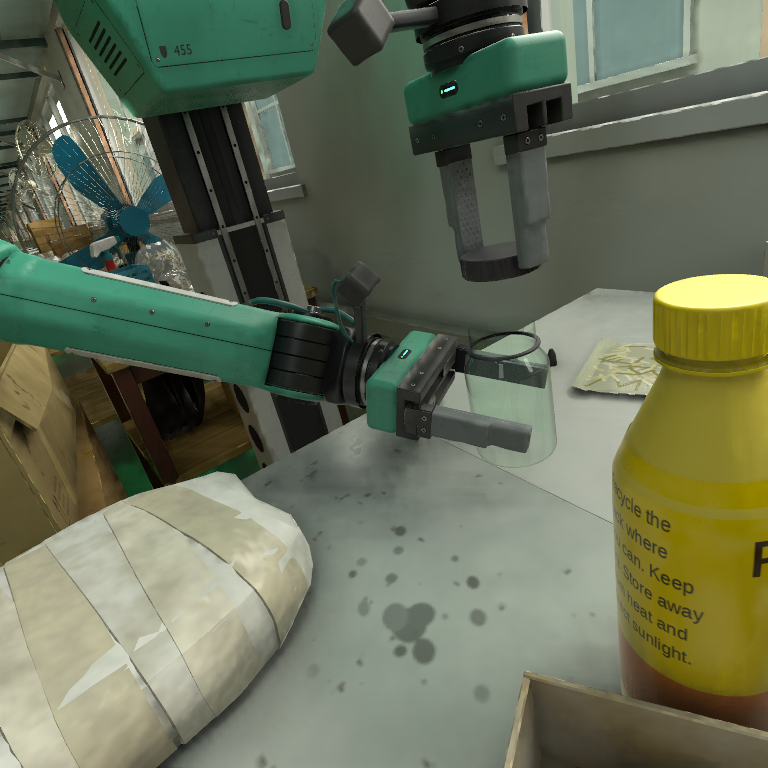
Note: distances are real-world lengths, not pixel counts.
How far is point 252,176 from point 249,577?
796 mm

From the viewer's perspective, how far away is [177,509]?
0.357 m

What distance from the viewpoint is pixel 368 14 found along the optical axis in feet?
0.863

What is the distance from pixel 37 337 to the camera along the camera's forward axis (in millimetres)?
418

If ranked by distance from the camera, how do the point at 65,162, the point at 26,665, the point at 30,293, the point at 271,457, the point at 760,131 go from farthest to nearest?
the point at 65,162 → the point at 271,457 → the point at 760,131 → the point at 30,293 → the point at 26,665

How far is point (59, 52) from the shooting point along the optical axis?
3.164 m

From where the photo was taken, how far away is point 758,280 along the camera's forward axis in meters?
0.155

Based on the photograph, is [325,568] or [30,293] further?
[30,293]

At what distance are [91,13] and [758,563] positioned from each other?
81.8cm

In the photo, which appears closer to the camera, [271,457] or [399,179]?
[271,457]

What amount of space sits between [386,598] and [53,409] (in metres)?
1.005

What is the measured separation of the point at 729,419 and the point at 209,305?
1.306ft

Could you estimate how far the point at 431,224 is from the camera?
114.3 centimetres

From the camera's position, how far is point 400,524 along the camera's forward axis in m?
0.391

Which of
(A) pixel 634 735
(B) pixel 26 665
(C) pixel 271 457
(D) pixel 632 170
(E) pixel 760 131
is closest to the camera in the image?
(A) pixel 634 735

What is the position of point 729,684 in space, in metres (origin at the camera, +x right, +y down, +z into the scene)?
(0.122, 0.106, 0.182)

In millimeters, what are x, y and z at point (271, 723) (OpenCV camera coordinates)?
(-59, 178, 270)

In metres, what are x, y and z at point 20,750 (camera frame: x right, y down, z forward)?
(-0.157, 0.158, 0.222)

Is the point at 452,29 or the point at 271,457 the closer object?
the point at 452,29

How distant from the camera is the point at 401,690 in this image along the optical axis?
0.270 metres

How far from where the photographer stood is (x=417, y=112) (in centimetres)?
36.2

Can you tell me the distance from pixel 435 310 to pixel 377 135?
1.373 feet
